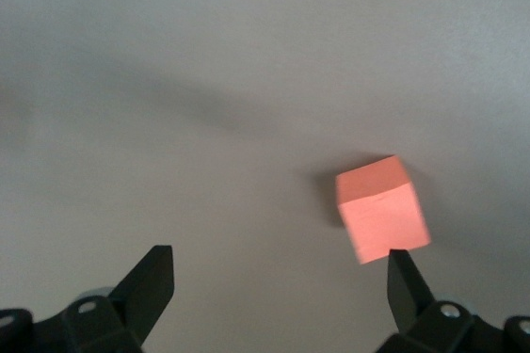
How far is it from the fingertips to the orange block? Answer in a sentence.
It measures 14.9 centimeters.
